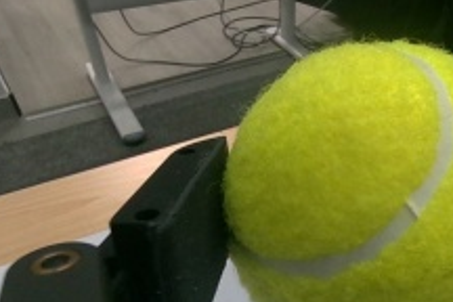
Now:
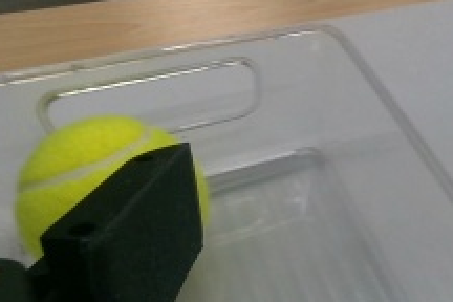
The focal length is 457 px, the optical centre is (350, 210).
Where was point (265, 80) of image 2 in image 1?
out of view
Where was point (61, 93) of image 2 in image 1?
out of view
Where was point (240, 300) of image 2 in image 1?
out of view
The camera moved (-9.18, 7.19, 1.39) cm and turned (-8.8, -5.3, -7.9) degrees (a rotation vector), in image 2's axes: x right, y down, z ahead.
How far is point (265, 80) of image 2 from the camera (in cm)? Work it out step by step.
Same point in image 1: out of view, so can't triangulate
Depth ~ 21.6 cm
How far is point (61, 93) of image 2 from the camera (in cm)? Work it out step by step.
Same point in image 1: out of view, so can't triangulate
Depth ~ 16.1 cm
